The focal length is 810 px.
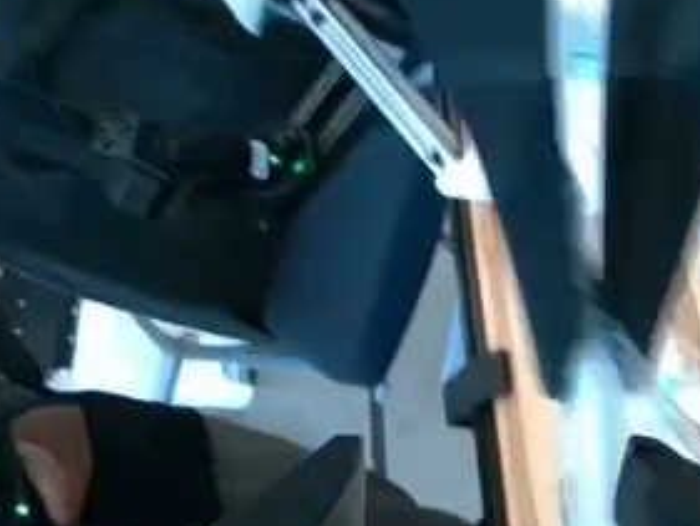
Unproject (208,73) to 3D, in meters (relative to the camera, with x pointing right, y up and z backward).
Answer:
(-0.227, 0.305, -1.368)

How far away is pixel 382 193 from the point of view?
4.134 feet

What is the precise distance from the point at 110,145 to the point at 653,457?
24.96 inches

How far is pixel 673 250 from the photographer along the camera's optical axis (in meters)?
0.12

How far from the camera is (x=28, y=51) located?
1.36m

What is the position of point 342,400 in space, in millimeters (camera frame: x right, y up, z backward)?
(-18, -421, -2450)

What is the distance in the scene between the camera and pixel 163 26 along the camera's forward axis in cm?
138.0

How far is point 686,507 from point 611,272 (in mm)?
47

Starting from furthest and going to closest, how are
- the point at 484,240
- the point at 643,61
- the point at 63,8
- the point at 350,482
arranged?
the point at 63,8
the point at 484,240
the point at 643,61
the point at 350,482

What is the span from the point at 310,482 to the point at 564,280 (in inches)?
2.07

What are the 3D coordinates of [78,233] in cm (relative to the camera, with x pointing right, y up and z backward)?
(-45.6, 4.7, -141.9)

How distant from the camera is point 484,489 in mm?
433

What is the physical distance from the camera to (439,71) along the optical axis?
0.11 metres

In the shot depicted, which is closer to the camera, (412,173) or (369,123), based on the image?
(369,123)

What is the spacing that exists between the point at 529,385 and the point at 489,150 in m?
0.32

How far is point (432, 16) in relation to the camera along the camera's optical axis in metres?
0.10

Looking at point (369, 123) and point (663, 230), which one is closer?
point (663, 230)

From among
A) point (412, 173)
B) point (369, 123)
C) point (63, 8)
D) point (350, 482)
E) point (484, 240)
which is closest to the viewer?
point (350, 482)

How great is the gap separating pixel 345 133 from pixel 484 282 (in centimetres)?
24.8

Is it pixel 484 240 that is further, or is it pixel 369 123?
pixel 369 123

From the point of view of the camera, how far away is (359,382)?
1280 millimetres

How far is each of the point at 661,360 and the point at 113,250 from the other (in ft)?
4.00

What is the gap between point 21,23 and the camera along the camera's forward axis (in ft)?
4.46
